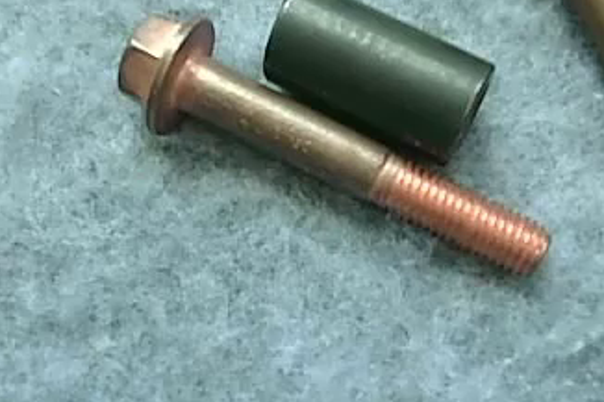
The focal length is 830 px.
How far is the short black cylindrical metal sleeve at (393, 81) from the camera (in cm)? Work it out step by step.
Real span ≈ 3.5 cm
Edge pixels: (274, 26), (472, 118)
Span in pixels = √((472 - 274)² + (118 - 26)²) = 218 px
Depth = focal length · real span / span in pixels = 830 · 3.5 / 218 = 13.3 cm
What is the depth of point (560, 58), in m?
0.144
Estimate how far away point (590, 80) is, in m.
0.143
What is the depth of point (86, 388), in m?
0.142
